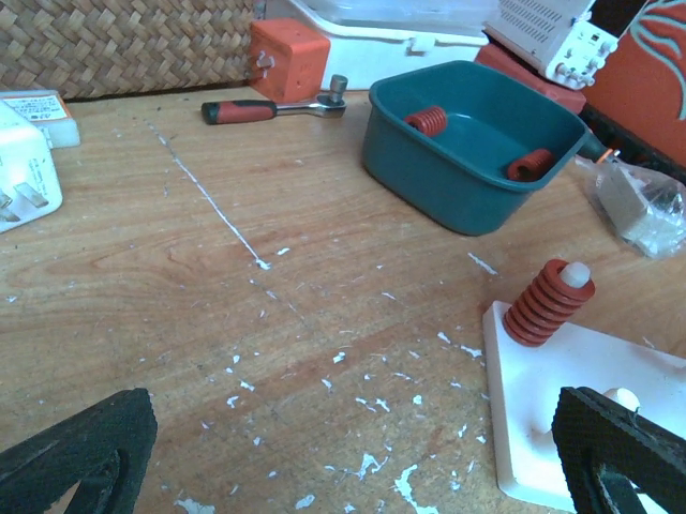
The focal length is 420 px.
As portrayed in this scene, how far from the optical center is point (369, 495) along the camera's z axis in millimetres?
190

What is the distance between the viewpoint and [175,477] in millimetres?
174

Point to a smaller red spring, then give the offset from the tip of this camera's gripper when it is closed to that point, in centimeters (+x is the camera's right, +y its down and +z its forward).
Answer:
(550, 304), offset (11.4, -0.9, 14.2)

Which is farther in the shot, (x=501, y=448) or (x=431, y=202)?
(x=431, y=202)

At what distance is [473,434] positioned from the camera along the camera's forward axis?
0.226 meters

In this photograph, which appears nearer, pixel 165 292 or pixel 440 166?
pixel 165 292

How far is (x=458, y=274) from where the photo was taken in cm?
31.4

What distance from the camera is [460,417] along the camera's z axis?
0.231 metres

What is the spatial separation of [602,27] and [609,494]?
651 millimetres

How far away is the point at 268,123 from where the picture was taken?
1.268 ft

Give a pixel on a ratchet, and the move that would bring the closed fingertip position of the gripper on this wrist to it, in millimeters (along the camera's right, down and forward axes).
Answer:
[269,107], offset (-74, -175, 285)

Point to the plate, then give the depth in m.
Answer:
(536, 428), 0.221 m

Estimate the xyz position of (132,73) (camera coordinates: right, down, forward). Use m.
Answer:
(-0.174, -0.151, 0.331)

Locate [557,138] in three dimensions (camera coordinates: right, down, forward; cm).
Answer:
(22.7, -13.5, 45.3)

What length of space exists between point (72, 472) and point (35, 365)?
6.07 inches

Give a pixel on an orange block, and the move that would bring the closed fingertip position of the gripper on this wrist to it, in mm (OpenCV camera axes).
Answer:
(287, 60), offset (-59, -220, 289)

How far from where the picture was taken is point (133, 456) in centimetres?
8.7

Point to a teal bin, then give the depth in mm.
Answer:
(430, 182), 327 mm

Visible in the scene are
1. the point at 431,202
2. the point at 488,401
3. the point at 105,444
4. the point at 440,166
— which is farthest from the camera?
the point at 431,202

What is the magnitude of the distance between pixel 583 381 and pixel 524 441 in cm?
6.9

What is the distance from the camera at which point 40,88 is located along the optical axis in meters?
0.298

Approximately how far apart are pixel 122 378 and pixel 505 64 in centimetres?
62.6
